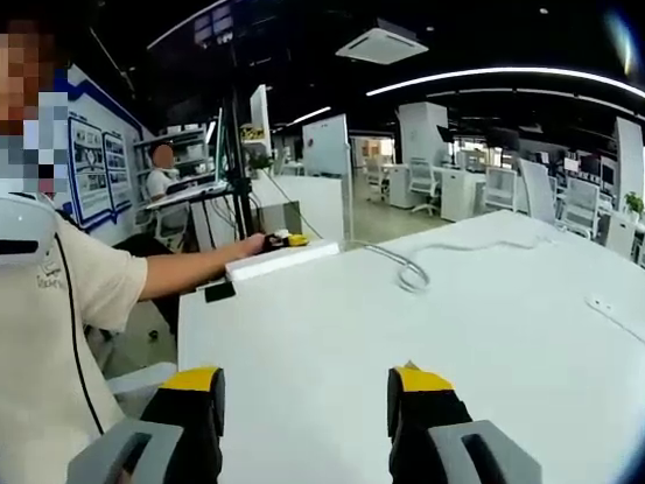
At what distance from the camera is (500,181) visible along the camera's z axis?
2709 millimetres

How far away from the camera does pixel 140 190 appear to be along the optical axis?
12.108ft

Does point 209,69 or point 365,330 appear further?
point 209,69

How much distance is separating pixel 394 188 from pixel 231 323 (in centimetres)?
436.4

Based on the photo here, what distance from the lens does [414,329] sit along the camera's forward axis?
263 millimetres

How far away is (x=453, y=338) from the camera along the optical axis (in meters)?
0.238

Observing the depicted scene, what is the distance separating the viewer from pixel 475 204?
3.234m

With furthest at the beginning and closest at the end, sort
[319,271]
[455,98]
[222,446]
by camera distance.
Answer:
[455,98], [319,271], [222,446]

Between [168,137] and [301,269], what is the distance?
467.5 cm

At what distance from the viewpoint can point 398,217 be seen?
3.745m

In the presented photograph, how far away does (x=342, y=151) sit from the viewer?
2.233 meters

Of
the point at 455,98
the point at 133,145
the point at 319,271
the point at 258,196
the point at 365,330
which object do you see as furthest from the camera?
the point at 455,98

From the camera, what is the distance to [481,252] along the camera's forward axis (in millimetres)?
462

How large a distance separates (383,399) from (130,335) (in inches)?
71.64

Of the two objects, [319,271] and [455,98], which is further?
[455,98]

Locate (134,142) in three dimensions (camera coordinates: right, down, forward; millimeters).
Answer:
(-3586, -2035, 3471)

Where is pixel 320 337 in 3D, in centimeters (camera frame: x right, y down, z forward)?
(-0.2, 10.8, 26.4)

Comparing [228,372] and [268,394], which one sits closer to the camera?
[268,394]

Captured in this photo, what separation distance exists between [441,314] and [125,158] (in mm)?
4537

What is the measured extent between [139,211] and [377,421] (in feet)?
13.441

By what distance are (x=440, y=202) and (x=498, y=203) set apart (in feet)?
3.856

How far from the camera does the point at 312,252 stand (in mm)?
482

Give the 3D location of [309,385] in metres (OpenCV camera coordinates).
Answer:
(-0.010, 0.131, 0.198)
